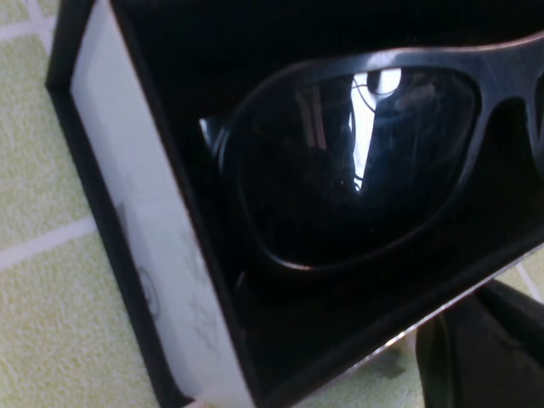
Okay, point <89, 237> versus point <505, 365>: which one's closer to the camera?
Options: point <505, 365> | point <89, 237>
point <505, 365>
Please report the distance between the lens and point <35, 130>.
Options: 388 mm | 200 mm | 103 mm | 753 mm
103 mm
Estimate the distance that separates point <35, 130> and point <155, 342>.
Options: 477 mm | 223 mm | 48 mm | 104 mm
48 mm
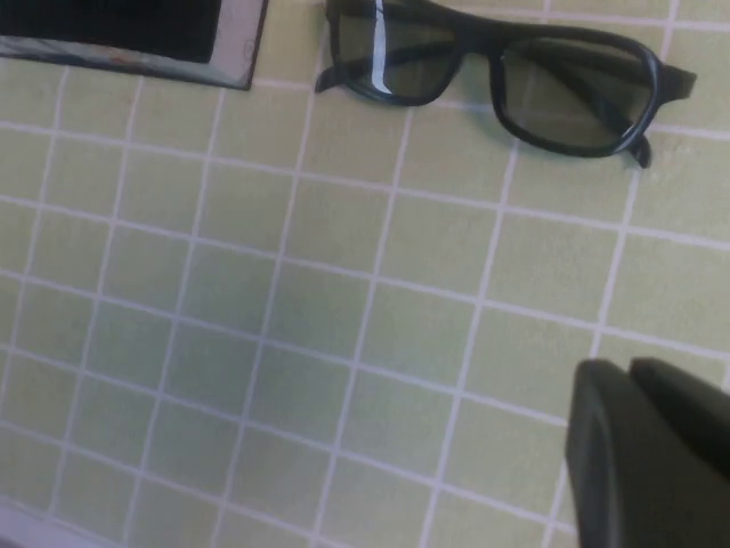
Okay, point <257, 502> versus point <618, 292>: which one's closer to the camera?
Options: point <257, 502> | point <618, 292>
point <618, 292>
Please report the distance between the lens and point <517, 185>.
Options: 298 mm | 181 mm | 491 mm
298 mm
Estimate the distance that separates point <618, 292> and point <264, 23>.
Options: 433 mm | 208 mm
208 mm
